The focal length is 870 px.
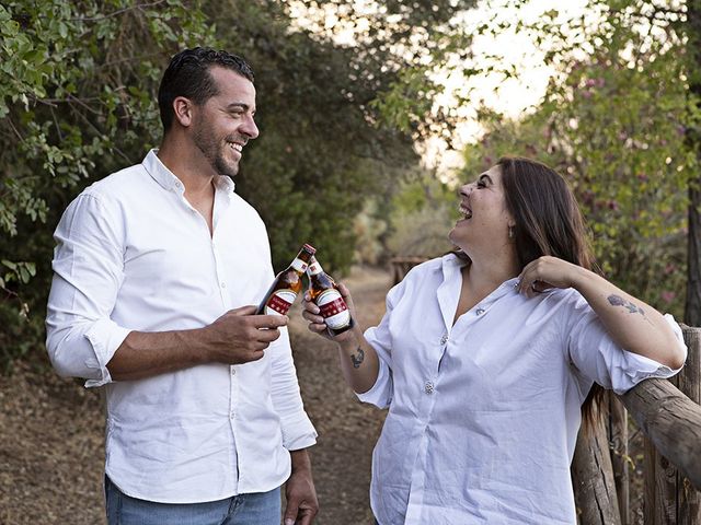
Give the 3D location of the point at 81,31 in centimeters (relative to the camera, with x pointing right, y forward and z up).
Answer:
(-133, 432, 115)

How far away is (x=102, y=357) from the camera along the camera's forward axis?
90.0 inches

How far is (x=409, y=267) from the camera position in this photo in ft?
35.6

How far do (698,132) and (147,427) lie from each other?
17.8 ft

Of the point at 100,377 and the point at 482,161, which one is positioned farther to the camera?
the point at 482,161

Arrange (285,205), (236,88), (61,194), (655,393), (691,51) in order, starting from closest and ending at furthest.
1. (655,393)
2. (236,88)
3. (691,51)
4. (61,194)
5. (285,205)

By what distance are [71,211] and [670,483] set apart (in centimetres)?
214

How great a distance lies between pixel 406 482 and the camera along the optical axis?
8.30ft

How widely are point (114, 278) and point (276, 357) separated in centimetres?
67

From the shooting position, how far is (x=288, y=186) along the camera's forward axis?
11.0 m

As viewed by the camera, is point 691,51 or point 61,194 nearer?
point 691,51

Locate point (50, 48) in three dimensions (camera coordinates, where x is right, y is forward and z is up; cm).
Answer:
(-156, 454, 112)

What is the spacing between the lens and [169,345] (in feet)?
7.82

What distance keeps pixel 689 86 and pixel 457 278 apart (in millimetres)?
4702

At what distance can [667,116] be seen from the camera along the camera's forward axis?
264 inches

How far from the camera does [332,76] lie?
29.4 ft

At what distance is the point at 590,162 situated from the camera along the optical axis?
748 cm

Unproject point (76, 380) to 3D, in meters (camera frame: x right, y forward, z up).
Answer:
(-2.73, 8.68, -1.17)

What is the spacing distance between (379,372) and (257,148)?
23.5 feet

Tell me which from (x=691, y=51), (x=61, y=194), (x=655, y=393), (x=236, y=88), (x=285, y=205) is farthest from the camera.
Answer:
(x=285, y=205)

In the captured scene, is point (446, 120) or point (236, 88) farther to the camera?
point (446, 120)

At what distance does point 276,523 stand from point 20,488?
14.1 ft

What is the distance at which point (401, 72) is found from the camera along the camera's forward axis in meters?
6.73
